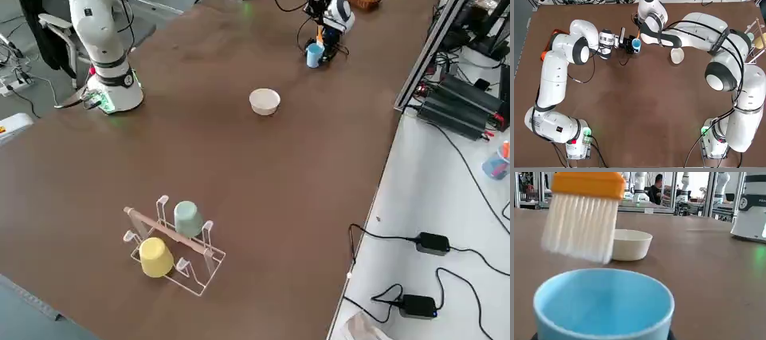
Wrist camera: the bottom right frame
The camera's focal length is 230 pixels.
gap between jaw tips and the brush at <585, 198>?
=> 0.090 m.
